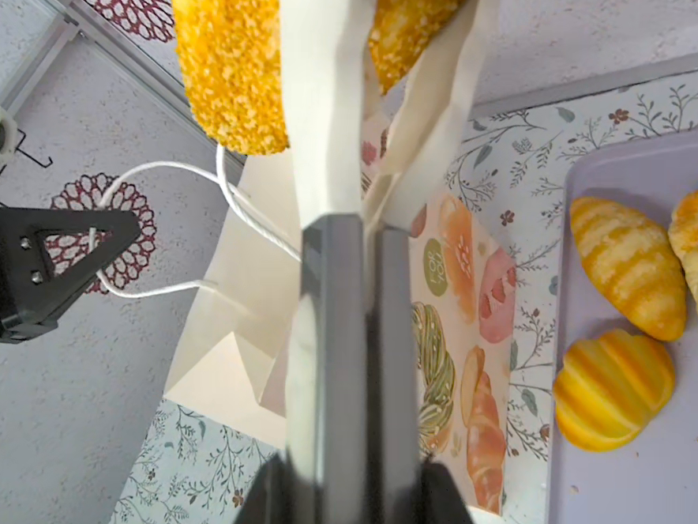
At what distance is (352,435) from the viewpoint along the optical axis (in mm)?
75

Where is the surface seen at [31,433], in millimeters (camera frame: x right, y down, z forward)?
(-425, 211, 751)

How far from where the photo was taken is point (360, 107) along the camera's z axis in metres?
0.084

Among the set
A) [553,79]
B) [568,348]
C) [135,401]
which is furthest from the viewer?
[135,401]

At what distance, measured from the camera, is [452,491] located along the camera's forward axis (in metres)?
0.074

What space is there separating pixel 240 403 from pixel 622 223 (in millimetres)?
323

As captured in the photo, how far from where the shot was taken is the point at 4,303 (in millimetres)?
313

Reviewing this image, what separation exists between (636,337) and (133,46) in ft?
2.563

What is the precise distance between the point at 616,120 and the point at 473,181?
0.160 metres

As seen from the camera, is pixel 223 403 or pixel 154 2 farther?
pixel 154 2

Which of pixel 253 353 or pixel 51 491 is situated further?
pixel 51 491

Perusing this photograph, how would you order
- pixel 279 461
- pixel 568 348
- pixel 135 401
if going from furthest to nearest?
pixel 135 401
pixel 568 348
pixel 279 461

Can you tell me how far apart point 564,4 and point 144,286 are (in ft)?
2.313

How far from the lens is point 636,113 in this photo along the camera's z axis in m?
0.511

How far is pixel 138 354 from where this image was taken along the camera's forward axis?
0.857 m

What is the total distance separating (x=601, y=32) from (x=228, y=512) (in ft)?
2.092

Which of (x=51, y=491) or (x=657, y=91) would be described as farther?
(x=51, y=491)

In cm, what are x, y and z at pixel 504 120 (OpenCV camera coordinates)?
(18.6, -15.9, 61.6)

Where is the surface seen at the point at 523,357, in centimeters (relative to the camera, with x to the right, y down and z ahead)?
(15.6, 7.7, 48.5)

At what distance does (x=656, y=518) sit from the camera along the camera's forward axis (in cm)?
37.7

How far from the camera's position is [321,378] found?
0.077m

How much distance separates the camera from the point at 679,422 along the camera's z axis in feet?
1.279

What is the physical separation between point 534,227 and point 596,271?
0.356 feet
